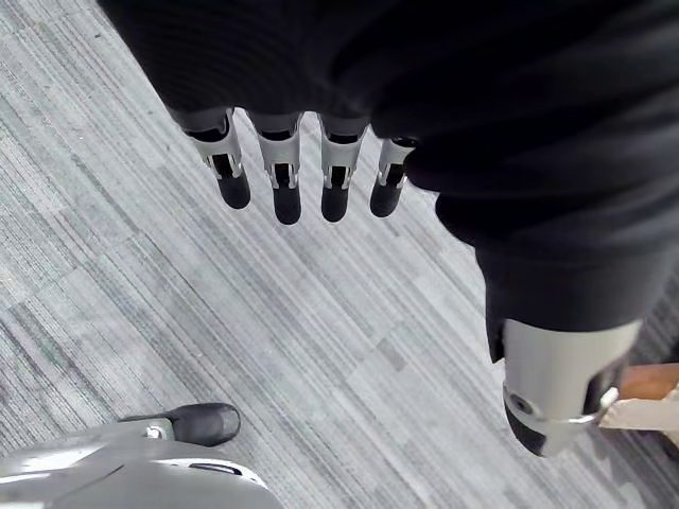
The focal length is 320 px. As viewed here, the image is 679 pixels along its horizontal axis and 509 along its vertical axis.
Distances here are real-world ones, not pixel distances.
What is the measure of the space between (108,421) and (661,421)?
101.4 centimetres

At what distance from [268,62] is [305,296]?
53.7 centimetres

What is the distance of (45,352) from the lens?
457 mm

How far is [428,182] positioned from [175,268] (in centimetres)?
56.7

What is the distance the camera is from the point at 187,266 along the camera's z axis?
54.6cm

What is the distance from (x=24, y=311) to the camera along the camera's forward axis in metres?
0.46

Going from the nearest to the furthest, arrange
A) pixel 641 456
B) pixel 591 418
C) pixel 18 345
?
pixel 591 418
pixel 18 345
pixel 641 456

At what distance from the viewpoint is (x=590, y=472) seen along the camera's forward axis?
666mm

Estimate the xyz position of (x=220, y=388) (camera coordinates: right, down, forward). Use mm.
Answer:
(-204, 198, 513)

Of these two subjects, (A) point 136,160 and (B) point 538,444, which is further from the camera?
(A) point 136,160

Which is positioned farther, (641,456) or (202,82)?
(641,456)

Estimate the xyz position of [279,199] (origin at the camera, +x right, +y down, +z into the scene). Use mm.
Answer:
(-37, -35, 174)

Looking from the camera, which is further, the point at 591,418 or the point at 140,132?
the point at 140,132

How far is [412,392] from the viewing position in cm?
60.1

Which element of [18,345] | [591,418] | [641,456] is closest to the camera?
[591,418]

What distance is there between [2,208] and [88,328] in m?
0.23

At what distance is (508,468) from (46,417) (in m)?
0.77

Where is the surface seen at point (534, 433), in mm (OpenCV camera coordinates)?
(45, 40, 77)

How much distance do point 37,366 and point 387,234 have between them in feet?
1.97

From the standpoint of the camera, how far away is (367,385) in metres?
0.58

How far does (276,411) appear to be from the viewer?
0.53m

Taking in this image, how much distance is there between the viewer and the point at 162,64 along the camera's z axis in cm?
7.1

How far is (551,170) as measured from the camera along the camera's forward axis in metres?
0.04
